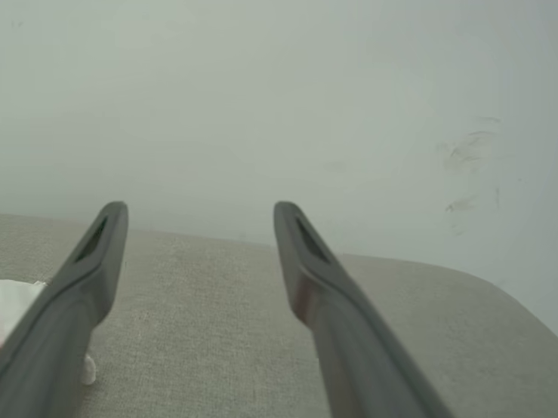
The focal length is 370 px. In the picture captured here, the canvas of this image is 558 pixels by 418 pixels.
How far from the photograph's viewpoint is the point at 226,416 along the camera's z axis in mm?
247

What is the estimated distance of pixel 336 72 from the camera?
0.581m

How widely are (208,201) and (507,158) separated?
485 mm

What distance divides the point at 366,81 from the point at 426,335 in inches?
14.90

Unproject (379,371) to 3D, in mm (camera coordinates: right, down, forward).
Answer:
(17, 27, 68)

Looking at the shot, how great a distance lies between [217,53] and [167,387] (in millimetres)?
476

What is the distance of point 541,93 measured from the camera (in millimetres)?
619

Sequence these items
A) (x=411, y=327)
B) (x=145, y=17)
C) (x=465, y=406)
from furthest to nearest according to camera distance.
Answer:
(x=145, y=17) → (x=411, y=327) → (x=465, y=406)

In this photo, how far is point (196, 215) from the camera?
657mm

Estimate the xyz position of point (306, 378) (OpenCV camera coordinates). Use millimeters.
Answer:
(20, 128, 292)

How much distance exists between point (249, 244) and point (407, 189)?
1.048 feet

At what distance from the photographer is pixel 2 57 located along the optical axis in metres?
0.518

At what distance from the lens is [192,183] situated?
633mm

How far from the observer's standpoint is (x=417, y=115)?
618 mm

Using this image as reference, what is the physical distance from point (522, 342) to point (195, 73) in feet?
1.710

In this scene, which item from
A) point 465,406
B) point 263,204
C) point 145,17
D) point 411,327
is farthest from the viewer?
point 263,204

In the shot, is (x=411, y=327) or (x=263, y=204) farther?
(x=263, y=204)

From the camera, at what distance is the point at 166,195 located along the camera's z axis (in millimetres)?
637

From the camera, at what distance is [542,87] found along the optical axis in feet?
2.020

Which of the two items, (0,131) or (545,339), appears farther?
(0,131)

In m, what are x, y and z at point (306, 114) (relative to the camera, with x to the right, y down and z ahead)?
(0.042, -0.152, 0.603)

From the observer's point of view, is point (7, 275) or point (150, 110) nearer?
point (7, 275)

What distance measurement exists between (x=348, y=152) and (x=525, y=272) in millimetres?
398
